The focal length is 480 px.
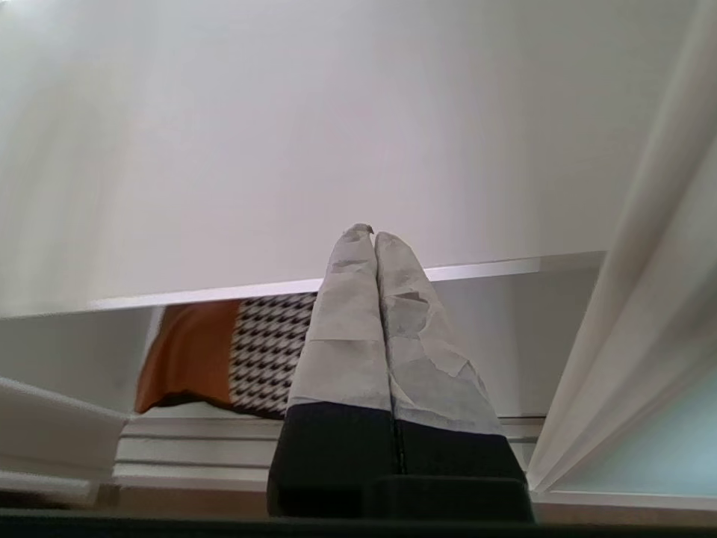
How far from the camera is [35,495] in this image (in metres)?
0.825

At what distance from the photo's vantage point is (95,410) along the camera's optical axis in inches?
30.54

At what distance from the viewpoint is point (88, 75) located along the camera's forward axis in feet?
1.607

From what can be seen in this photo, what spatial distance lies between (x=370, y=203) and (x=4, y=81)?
0.515 metres

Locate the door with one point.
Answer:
(705, 418)

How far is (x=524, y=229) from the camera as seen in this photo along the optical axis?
0.282 m

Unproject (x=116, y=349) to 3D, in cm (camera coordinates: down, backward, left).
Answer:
(14.0, -81.1, 42.4)

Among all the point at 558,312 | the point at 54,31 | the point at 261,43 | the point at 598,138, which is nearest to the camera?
the point at 598,138

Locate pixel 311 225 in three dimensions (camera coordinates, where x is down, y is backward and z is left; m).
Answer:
(-0.029, -0.322, 0.032)

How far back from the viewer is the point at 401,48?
0.376 meters

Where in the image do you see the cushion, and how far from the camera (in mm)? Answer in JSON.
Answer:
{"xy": [219, 351], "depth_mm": 700}

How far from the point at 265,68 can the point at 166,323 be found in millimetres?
478

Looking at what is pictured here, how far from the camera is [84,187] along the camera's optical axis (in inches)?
16.05

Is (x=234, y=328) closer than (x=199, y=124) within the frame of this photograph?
No

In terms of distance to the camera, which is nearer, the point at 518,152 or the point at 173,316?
the point at 518,152

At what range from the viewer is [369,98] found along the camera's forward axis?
14.23 inches

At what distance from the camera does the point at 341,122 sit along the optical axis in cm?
35.8

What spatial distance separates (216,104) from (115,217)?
5.06 inches

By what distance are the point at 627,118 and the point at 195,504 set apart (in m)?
0.840
